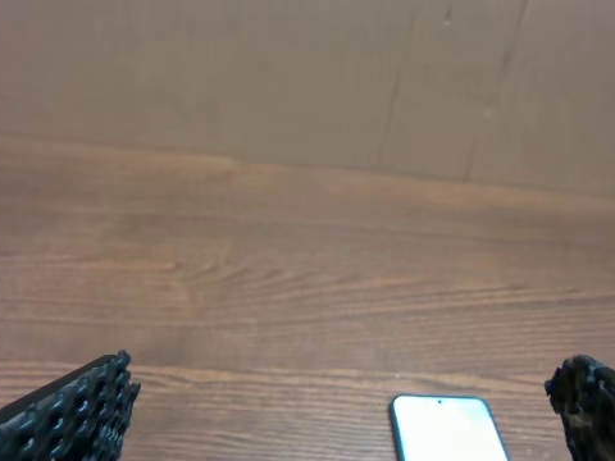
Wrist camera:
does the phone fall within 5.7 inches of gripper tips no
